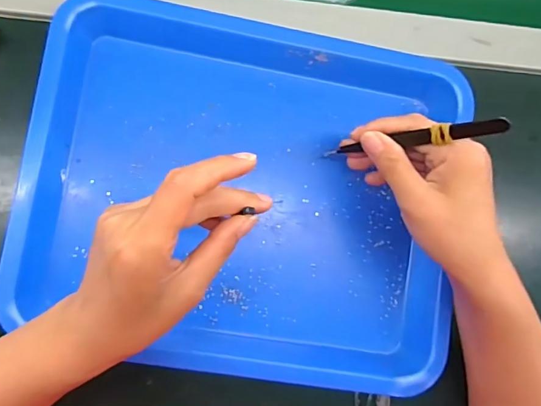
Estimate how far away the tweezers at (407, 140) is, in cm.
31.3
